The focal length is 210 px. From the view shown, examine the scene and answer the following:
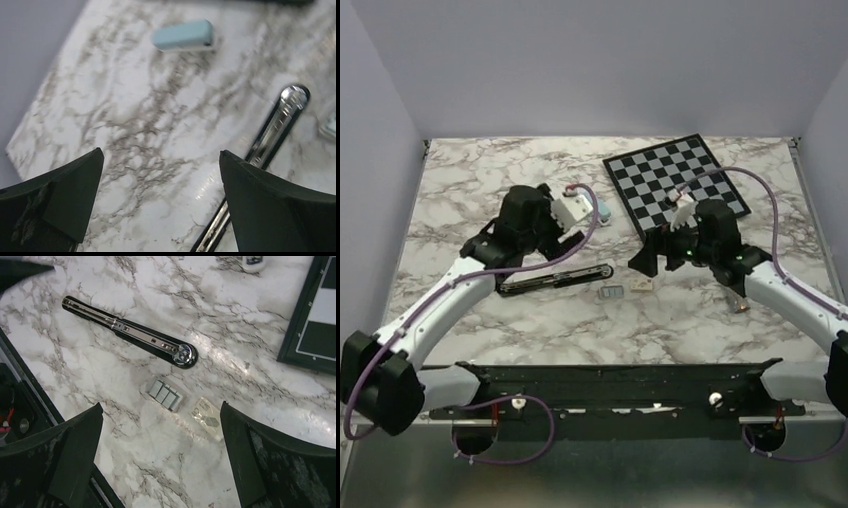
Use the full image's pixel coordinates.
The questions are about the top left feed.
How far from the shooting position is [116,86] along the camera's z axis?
16.30 inches

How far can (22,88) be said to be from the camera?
1.669ft

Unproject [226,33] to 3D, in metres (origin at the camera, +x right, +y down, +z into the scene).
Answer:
(0.090, -0.150, 0.323)

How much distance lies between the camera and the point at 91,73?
1.467 ft

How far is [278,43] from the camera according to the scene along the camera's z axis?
0.949 feet

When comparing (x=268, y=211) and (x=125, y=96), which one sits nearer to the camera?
(x=268, y=211)

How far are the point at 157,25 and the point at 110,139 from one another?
0.235 m

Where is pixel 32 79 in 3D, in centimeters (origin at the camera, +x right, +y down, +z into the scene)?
(-34.4, -12.3, 51.2)

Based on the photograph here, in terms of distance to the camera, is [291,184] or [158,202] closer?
[291,184]

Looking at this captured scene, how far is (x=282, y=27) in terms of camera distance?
0.288 metres

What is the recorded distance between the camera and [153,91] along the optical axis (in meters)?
0.375

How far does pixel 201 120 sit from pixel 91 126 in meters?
0.241

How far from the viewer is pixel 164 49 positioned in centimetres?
34.6

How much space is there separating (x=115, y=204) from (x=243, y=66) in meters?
0.335

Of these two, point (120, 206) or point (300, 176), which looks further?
point (120, 206)

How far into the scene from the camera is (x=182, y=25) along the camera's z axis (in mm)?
308

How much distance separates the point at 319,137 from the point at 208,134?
0.147m
